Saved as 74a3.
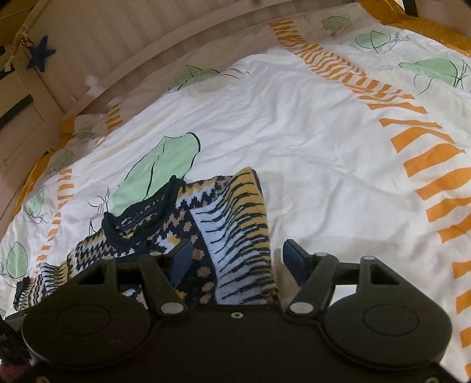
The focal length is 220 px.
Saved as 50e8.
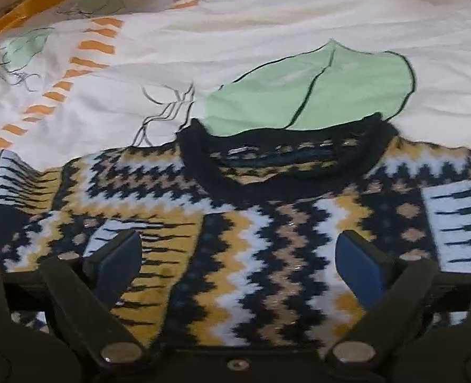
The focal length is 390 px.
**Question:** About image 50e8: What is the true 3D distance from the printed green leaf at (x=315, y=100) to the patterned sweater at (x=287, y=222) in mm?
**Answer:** 167 mm

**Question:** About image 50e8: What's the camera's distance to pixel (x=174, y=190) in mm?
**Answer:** 310 mm

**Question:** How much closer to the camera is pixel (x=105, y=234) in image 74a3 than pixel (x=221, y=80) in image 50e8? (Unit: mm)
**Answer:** 157 mm

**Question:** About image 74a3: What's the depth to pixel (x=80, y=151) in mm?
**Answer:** 773 mm

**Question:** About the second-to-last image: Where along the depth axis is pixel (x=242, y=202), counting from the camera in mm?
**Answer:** 209 mm

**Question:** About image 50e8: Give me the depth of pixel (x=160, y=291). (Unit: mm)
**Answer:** 221 mm

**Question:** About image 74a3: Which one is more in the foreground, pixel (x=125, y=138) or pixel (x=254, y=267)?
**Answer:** pixel (x=254, y=267)

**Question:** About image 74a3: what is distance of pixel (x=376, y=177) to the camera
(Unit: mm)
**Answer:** 177 mm

